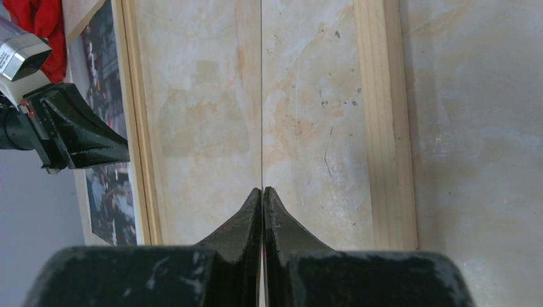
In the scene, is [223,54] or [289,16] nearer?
[289,16]

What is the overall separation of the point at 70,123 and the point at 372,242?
35.2 centimetres

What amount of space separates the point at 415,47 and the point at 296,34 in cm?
7.8

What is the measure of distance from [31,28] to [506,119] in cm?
83.7

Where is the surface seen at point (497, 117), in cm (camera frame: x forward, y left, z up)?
(11.7, -9.6, 1.6)

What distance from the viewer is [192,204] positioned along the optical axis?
299 millimetres

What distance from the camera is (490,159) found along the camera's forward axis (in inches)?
4.72

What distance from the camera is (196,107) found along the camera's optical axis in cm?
27.5

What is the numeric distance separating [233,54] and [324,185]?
0.433 feet

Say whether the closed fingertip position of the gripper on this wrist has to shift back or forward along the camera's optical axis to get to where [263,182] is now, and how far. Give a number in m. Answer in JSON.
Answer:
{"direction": "forward", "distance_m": 0.071}

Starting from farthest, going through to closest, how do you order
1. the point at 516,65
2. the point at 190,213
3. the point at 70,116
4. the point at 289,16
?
the point at 70,116 > the point at 190,213 > the point at 289,16 > the point at 516,65

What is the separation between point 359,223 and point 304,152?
5.7 centimetres

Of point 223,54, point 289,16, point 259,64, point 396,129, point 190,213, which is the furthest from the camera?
point 190,213

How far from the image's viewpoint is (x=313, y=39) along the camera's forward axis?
175 mm

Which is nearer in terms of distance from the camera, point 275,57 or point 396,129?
point 396,129

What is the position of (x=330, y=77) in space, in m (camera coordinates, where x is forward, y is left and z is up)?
(0.170, -0.036, 0.048)

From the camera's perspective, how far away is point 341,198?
0.173 meters

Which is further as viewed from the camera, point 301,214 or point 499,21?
point 301,214

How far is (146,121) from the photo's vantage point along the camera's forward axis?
1.176 feet

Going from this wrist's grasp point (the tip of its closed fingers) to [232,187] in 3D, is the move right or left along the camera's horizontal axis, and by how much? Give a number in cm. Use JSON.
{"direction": "left", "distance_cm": 3.1}

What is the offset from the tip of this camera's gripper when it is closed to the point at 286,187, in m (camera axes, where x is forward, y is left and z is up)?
(0.054, -0.015, -0.003)

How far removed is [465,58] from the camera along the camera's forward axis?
0.122 meters

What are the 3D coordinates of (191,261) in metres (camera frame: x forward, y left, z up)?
(0.032, 0.009, -0.013)

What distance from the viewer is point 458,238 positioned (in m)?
0.131

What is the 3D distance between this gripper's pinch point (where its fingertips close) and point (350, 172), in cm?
5.5

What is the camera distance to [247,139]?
22.8 cm

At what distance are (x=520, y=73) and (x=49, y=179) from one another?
2.935 feet
